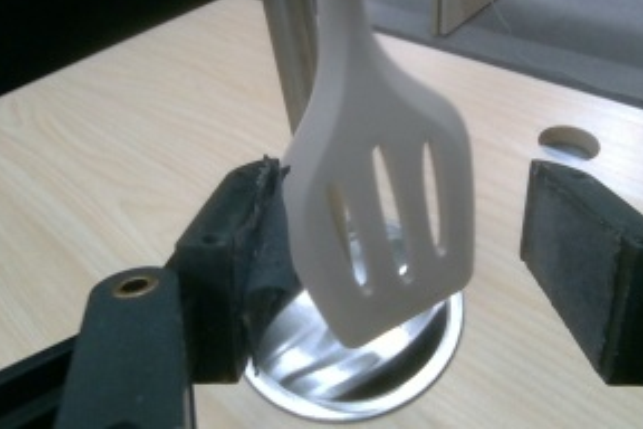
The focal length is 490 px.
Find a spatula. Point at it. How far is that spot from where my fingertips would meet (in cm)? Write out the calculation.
Where the fingertips would meet: at (397, 189), depth ≈ 11.2 cm
Spatula: at (373, 278), depth ≈ 18.3 cm
Ahead = object depth - fingertip depth = 18.3 - 11.2 = 7.1 cm
Right of the fingertips ≈ -0.3 cm
Down from the fingertips ≈ 3.8 cm
Distance = sqrt(ahead^2 + right^2 + down^2) = sqrt(7.1^2 + (-0.3)^2 + 3.8^2) = 8.1 cm
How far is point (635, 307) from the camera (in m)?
0.070
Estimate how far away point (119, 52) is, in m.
0.612
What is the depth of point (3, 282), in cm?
34.7
